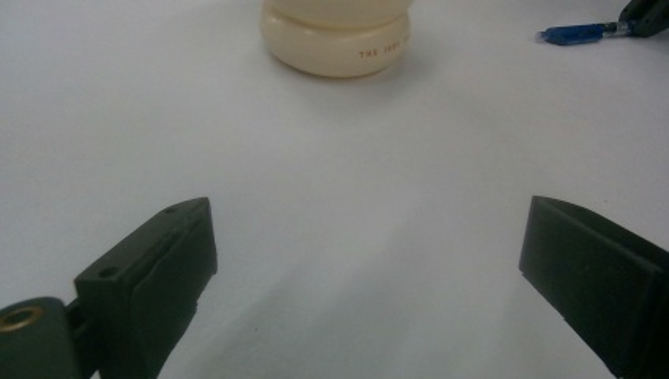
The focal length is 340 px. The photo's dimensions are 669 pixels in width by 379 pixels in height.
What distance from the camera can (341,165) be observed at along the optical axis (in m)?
0.177

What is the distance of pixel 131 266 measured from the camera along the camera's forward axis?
0.200 feet

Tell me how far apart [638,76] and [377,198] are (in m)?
0.243

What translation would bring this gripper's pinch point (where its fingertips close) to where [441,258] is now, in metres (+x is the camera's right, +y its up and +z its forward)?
(0.036, -0.022, 0.033)

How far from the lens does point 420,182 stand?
173 millimetres

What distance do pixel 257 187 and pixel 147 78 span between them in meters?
0.116

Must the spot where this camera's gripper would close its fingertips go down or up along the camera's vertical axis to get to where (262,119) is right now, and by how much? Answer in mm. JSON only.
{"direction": "up", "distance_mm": 48}

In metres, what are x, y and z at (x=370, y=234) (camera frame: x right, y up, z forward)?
(0.015, -0.020, 0.151)

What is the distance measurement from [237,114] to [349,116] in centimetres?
6.5

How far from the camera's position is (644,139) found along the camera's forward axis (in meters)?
0.207

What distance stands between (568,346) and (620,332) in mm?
75

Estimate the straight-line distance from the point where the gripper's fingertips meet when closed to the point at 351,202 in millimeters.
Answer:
48

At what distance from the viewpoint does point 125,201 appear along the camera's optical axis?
0.154 m

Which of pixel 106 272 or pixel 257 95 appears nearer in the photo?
pixel 106 272

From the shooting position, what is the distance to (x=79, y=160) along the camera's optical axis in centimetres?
16.7

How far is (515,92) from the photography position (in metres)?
0.230

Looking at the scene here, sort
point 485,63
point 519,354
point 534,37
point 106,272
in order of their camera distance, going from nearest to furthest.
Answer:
point 106,272 < point 519,354 < point 485,63 < point 534,37

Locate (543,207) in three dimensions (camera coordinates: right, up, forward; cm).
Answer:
(5.2, -0.4, 8.5)

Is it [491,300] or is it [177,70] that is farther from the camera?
[177,70]

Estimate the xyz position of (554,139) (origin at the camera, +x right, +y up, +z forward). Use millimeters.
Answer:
(130, 30, 201)

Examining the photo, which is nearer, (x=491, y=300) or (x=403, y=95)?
(x=491, y=300)

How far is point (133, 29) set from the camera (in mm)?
249

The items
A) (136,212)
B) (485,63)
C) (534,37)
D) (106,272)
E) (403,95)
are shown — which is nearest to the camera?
(106,272)

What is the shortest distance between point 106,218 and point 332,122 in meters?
0.121

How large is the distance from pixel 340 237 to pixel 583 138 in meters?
0.165

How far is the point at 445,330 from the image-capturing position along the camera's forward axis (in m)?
0.127

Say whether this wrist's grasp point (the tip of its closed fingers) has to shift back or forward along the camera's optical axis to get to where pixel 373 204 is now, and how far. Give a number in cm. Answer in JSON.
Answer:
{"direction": "forward", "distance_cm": 4.8}
